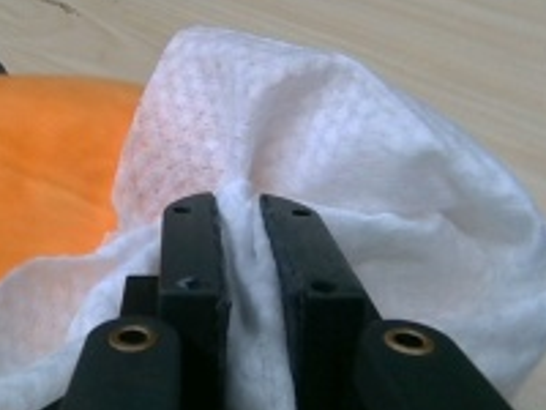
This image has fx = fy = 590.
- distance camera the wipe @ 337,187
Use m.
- 0.126 metres
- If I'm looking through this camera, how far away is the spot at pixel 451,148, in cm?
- 11.8 centimetres
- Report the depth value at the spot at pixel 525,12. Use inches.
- 11.4 inches
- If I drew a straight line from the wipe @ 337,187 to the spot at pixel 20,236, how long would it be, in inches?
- 2.5 inches
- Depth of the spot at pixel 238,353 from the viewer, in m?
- 0.082 metres
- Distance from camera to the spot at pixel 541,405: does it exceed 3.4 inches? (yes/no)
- Yes
